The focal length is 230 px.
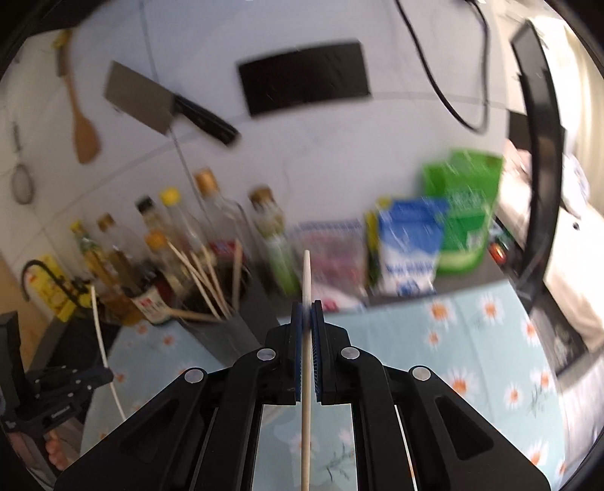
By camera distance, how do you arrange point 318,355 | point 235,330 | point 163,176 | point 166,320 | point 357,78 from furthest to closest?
point 166,320 → point 163,176 → point 357,78 → point 235,330 → point 318,355

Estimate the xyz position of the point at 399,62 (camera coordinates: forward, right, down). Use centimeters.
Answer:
(22.2, 13.5, -26.1)

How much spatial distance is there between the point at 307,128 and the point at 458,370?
0.41 m

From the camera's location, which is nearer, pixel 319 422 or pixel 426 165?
pixel 319 422

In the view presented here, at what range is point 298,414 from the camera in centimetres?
25.9

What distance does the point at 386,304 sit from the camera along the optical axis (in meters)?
0.37

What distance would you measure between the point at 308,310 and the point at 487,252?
0.49m

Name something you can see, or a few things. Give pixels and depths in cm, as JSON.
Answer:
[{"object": "cleaver", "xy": [151, 102], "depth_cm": 25.5}, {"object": "blue bag", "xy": [410, 249], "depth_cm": 33.6}, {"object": "green bag", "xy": [466, 215], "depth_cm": 31.8}]

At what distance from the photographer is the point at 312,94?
263mm

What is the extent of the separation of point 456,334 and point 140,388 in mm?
565

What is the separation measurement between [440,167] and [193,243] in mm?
420

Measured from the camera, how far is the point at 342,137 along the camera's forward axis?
0.31 m

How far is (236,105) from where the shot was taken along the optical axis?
0.28m

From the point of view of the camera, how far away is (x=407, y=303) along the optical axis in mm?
360

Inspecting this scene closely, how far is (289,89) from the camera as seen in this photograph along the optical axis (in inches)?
10.22

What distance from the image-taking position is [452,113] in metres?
0.21

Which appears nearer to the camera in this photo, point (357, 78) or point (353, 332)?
point (357, 78)

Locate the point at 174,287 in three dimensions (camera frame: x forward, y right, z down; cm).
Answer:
(35.9, -22.1, 6.4)
